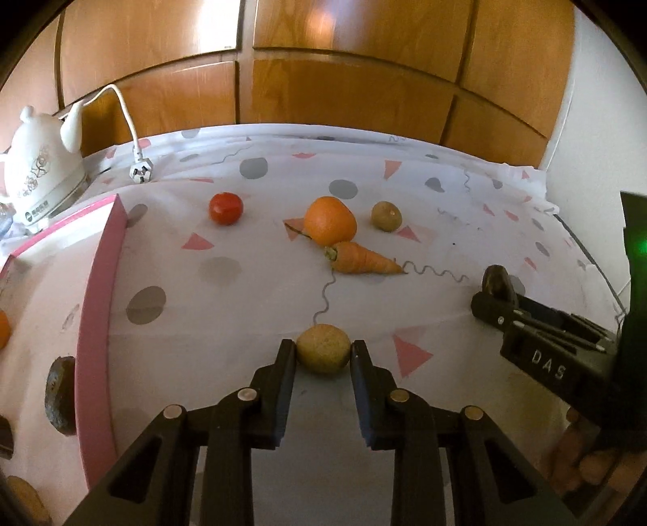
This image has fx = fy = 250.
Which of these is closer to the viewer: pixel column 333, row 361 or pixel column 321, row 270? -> pixel column 333, row 361
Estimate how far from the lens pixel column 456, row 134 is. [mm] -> 385
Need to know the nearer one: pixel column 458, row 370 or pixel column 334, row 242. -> pixel column 458, row 370
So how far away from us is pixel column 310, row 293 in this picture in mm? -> 154
